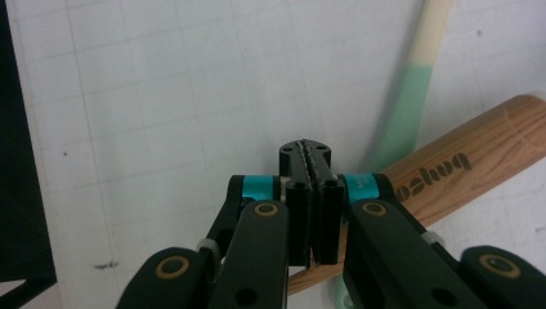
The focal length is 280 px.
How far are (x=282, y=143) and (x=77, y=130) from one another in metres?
0.088

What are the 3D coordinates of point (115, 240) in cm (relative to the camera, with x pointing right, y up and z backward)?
(-6.6, -3.6, -11.7)

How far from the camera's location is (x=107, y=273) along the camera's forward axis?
0.117 meters

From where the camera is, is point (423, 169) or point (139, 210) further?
point (139, 210)

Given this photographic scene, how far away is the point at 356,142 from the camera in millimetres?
115

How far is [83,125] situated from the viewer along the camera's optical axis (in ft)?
0.391

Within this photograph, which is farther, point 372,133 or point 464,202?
point 372,133

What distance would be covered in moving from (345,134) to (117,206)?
0.329ft

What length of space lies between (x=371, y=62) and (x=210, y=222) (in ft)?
0.309

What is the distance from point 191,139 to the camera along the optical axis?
117 mm

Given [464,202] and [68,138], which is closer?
[464,202]

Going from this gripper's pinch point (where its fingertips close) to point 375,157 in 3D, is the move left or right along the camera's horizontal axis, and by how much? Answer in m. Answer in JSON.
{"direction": "right", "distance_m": 0.033}

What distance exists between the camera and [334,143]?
115mm

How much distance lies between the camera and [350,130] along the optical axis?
0.377 ft

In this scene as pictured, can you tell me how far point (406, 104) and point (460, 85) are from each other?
0.084 feet

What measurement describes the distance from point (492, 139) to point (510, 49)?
0.169 feet

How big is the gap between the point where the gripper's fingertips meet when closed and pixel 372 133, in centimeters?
3.6

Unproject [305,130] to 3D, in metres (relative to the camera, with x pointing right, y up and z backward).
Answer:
(0.014, 0.010, -0.116)

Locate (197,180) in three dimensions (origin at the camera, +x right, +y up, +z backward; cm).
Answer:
(-3.1, -1.1, -11.7)

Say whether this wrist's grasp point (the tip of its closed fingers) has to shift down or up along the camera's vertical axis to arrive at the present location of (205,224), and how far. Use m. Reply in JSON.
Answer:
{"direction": "down", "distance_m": 0.021}

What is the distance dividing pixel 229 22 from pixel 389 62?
6.9 cm

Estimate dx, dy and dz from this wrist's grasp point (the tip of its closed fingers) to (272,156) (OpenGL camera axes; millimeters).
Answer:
(-9, 8, -4)

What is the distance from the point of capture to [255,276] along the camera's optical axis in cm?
5.0

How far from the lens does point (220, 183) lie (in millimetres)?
116

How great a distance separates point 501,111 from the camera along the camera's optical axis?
0.090 meters
